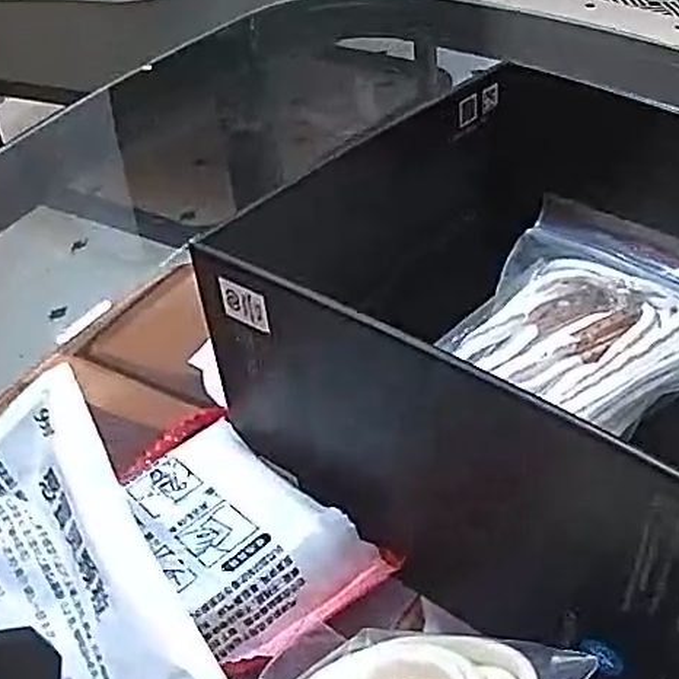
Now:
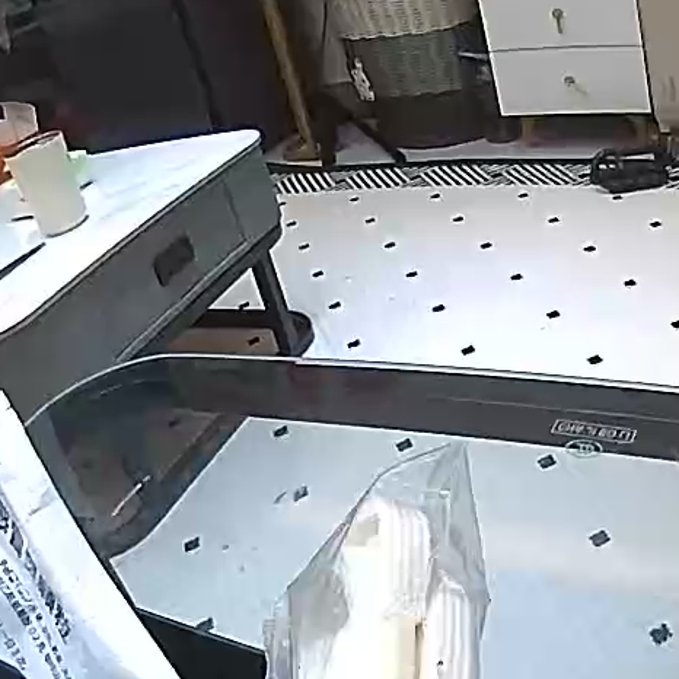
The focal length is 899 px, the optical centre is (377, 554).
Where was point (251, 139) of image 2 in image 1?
out of view
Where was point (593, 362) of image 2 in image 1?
out of view
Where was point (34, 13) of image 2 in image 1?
out of view
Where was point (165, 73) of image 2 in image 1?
out of view
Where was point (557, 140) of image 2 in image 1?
out of view
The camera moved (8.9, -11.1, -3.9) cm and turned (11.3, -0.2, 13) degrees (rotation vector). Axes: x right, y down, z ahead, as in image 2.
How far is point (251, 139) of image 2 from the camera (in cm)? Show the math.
Match in image 1: out of view, so can't triangulate
Depth: about 117.6 cm
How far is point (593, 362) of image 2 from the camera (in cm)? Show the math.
Match in image 1: out of view, so can't triangulate
Depth: about 118.9 cm
